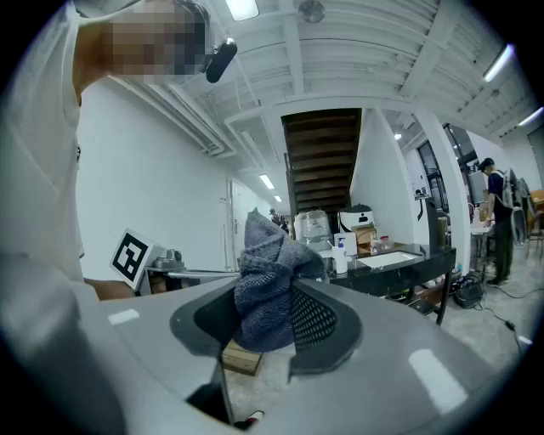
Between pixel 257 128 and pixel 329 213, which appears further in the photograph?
pixel 329 213

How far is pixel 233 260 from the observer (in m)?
2.39

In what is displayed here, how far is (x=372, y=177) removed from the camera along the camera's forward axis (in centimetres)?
171.4

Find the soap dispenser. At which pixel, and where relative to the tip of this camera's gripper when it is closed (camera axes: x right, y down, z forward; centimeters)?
[341, 254], offset (40.8, 17.5, 54.6)

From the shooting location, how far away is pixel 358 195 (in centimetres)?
232.0

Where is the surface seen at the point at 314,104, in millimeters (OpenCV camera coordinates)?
(578, -1401, 1310)

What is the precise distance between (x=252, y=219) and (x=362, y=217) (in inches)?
85.47

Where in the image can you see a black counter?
[399,271]

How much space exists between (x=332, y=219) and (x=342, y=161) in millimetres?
1210

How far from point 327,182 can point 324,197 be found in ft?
1.29

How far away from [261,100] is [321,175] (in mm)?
1695

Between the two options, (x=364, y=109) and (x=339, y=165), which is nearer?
(x=364, y=109)

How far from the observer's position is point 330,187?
2.56m

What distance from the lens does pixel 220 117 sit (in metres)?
1.58

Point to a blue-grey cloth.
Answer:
[267,280]

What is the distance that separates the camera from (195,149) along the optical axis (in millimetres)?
1735

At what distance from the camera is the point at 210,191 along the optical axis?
2.05 metres

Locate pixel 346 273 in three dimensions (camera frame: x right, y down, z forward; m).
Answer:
(0.419, 0.330, 0.609)

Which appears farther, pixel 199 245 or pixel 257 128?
pixel 257 128

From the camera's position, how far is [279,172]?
135.30 inches
